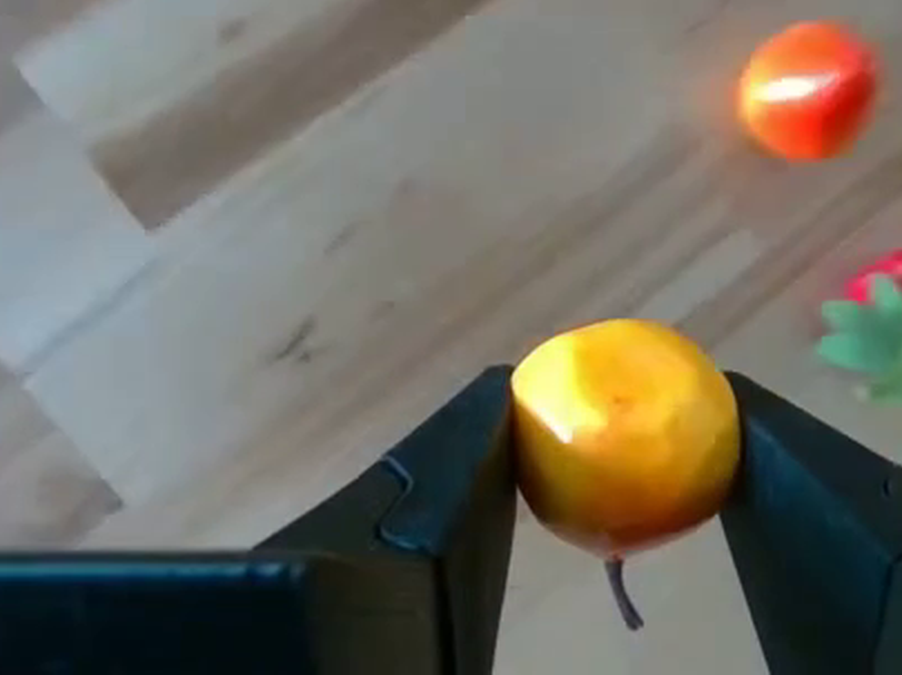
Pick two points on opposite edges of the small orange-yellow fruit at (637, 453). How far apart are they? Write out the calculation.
Real span ≈ 2.9 cm
Edge pixels: (543, 344), (698, 524)
Span in pixels = √((698 - 543)² + (524 - 344)²) = 238 px
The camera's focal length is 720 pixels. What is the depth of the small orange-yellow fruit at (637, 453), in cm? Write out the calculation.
Distance = focal length · real span / span in pixels = 720 · 2.9 / 238 = 8.8 cm
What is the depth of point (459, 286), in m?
0.166
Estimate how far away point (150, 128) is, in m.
0.152
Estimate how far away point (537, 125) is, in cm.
16.7
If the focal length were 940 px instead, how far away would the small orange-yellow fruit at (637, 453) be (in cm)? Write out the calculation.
Distance = focal length · real span / span in pixels = 940 · 2.9 / 238 = 11.5 cm
